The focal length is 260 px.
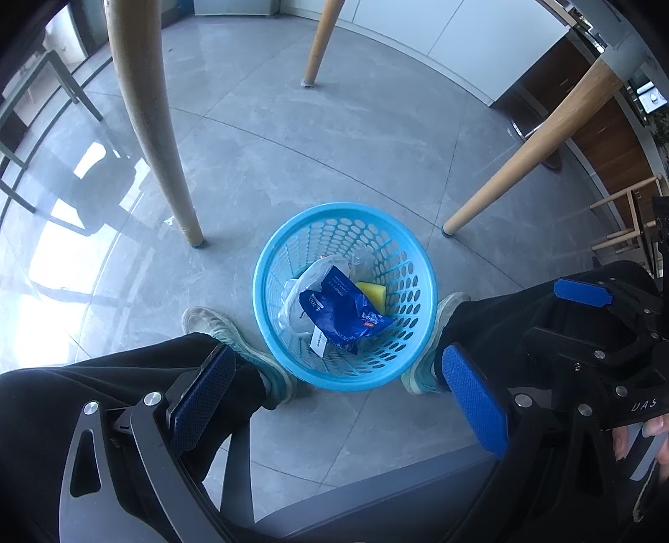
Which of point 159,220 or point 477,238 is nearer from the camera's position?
point 159,220

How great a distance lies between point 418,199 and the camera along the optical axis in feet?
2.284

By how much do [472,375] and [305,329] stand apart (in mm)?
394

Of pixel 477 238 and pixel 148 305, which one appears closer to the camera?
pixel 148 305

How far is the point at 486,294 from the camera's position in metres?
0.693

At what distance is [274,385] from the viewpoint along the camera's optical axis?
17.37 inches

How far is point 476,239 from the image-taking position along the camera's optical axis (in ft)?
2.359

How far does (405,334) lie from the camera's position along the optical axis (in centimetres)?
40.3

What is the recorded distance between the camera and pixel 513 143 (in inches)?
35.18

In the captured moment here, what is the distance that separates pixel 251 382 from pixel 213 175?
1.714ft

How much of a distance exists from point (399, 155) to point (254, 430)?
854 millimetres

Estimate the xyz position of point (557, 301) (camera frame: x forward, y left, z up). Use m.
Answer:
(0.251, -0.293, -0.034)

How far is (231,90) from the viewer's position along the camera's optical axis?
0.640 m

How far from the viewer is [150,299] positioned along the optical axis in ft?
1.640

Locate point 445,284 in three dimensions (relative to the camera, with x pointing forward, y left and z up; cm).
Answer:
(66.6, -29.6, -2.4)

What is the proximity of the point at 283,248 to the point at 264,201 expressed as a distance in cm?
29.3

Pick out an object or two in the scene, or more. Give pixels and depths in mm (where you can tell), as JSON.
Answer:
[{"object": "grey tiled floor", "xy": [335, 146], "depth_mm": 670}, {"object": "shoe", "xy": [234, 338]}, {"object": "yellow sponge", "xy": [374, 295], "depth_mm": 444}, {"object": "blue basket", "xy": [268, 267], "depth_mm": 337}, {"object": "white plastic bag", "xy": [307, 276]}, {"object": "blue packet", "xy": [339, 311], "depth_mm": 414}]
